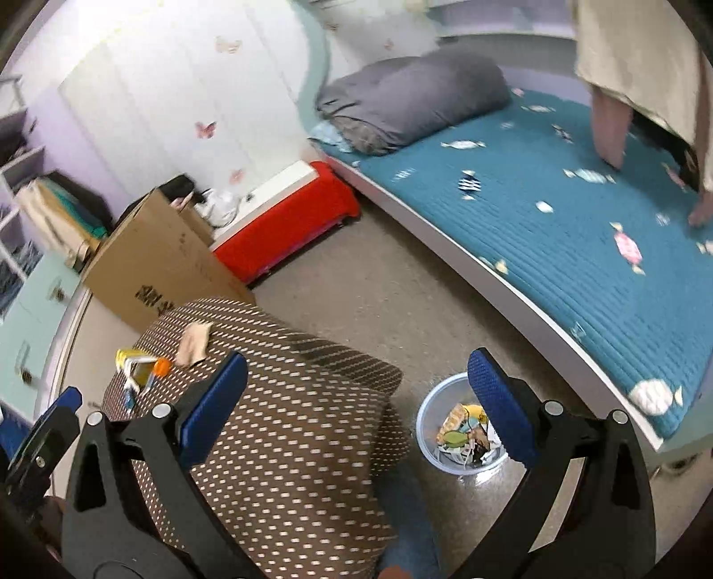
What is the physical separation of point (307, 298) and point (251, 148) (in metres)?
0.928

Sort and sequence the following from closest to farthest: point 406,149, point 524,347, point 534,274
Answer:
point 534,274, point 524,347, point 406,149

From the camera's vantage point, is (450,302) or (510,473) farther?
(450,302)

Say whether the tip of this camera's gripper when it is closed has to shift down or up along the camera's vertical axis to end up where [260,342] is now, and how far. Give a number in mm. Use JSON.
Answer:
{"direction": "down", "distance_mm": 36}

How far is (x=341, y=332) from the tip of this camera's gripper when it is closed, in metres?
1.014

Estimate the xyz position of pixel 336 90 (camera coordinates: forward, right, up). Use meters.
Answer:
(1.211, -0.113, 0.974)

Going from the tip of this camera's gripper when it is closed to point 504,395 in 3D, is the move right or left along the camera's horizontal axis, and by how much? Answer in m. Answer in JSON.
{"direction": "right", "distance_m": 0.048}

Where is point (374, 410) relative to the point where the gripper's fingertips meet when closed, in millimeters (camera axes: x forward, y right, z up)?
(109, 14, -93)

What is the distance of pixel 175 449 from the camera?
5.2 centimetres

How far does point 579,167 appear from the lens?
2.010 feet

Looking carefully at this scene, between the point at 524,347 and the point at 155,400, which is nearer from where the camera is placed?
the point at 155,400

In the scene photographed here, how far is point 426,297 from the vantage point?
42.08 inches

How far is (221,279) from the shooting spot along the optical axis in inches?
46.04

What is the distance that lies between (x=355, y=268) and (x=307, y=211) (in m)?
0.396

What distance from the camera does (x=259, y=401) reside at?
0.746ft

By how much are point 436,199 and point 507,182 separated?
0.749ft

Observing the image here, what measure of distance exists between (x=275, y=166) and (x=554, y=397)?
68.96 inches

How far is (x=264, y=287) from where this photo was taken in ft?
4.932

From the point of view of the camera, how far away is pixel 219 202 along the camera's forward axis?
1298 millimetres

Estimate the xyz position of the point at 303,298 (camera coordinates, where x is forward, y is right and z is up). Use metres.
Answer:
(1.330, -0.267, -0.114)

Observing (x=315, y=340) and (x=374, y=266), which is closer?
(x=315, y=340)

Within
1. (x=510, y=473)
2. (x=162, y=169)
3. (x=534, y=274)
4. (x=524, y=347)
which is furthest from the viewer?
(x=162, y=169)

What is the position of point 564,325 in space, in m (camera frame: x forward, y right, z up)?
(0.404, 0.389, -0.096)

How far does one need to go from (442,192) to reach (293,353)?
27.25 inches

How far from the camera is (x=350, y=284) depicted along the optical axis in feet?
4.168

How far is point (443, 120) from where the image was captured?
3.313 feet

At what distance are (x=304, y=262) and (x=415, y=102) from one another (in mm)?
1000
